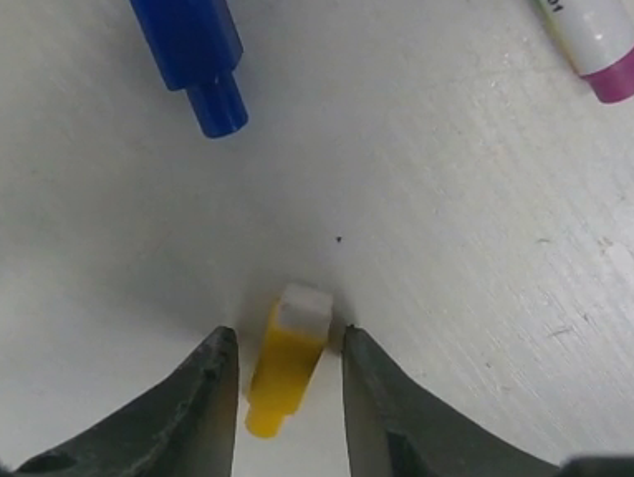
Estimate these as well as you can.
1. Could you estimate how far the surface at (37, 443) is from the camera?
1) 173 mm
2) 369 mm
1
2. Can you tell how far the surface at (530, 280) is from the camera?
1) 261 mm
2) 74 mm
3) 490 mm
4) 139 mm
4
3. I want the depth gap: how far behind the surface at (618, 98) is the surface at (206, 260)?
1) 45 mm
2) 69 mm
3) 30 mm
3
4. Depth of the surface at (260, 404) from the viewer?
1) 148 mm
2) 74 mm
1
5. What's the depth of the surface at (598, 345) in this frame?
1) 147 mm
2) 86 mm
1
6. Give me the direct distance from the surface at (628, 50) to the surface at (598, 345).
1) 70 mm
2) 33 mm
1
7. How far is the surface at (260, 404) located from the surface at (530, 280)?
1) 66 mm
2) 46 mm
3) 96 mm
1
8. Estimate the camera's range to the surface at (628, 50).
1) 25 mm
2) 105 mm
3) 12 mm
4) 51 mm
2
